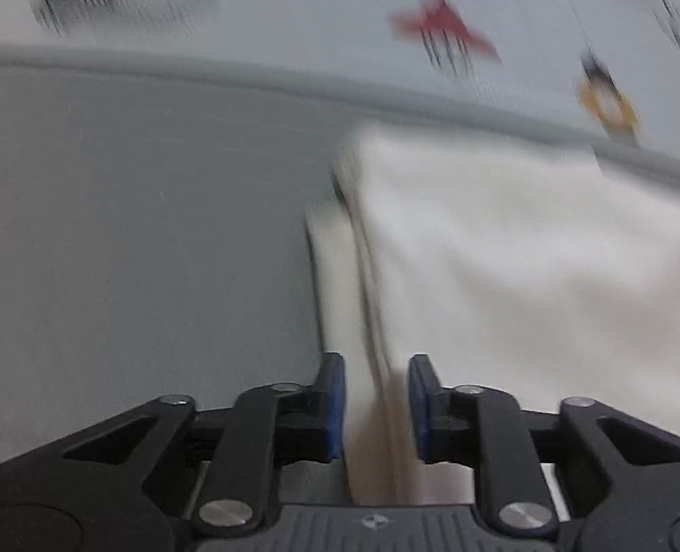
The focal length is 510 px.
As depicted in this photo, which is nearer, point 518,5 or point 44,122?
point 44,122

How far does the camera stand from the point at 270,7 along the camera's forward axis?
0.285 metres

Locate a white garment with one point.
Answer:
(585, 278)

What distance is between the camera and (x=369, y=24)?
29.8 centimetres

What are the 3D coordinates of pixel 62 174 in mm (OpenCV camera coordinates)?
(-136, -47, 218)

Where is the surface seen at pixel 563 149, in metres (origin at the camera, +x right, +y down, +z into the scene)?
(0.143, -0.081, 0.298)

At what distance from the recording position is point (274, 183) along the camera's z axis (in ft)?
0.795

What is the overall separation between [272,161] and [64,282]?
11.6 centimetres

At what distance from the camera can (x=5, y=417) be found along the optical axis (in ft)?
0.577

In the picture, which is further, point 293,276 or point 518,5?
point 518,5

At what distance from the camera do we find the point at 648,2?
0.426 metres

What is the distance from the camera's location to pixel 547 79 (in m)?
0.322

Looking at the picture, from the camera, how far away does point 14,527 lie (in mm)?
53

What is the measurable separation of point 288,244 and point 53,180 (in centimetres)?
12.1

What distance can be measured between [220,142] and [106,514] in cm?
21.1

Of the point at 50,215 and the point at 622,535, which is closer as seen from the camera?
the point at 622,535

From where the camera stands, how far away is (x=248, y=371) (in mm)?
209

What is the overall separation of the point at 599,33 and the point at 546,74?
11.3 centimetres
